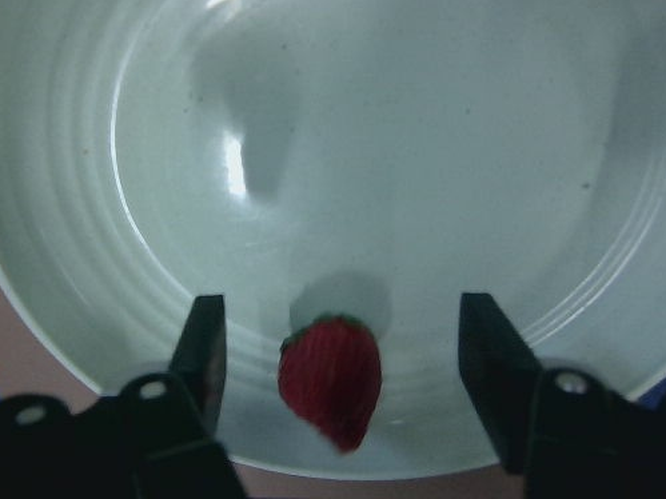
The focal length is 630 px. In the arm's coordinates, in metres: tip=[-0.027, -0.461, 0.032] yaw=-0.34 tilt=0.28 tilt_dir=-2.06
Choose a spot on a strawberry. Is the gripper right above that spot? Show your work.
Strawberry: pixel (331, 359)
Going straight down, the gripper lands at: (343, 262)
Offset right in the image ≈ -0.003 m
Offset up in the image ≈ -0.023 m
Image right, in the arm's axes = (cos(yaw), sin(yaw)) = (cos(-0.34), sin(-0.34)) = (0.943, -0.333)
Image up, in the arm's axes = (-sin(yaw), cos(yaw)) = (0.333, 0.943)
Move = offset right · image right + offset up · image up = -0.003 · (0.943, -0.333) + (-0.023) · (0.333, 0.943) = (-0.010, -0.021) m
New position = tip + move = (-0.027, -0.461) + (-0.010, -0.021) = (-0.037, -0.482) m
Distance to move = √((-0.010)² + (-0.021)²) = 0.023 m
Lined up (within 0.02 m)? 0.023 ≥ 0.02, so no
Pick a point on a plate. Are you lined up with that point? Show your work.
Plate: pixel (370, 88)
Going straight down, the gripper lands at: (343, 262)
Offset right in the image ≈ 0.006 m
Offset up in the image ≈ 0.054 m
Image right, in the arm's axes = (cos(yaw), sin(yaw)) = (cos(-0.34), sin(-0.34)) = (0.943, -0.333)
Image up, in the arm's axes = (-sin(yaw), cos(yaw)) = (0.333, 0.943)
Move = offset right · image right + offset up · image up = 0.006 · (0.943, -0.333) + 0.054 · (0.333, 0.943) = (0.024, 0.049) m
New position = tip + move = (-0.027, -0.461) + (0.024, 0.049) = (-0.003, -0.412) m
Distance to move = √(0.024² + 0.049²) = 0.055 m
Lined up (within 0.02 m)? 0.055 ≥ 0.02, so no
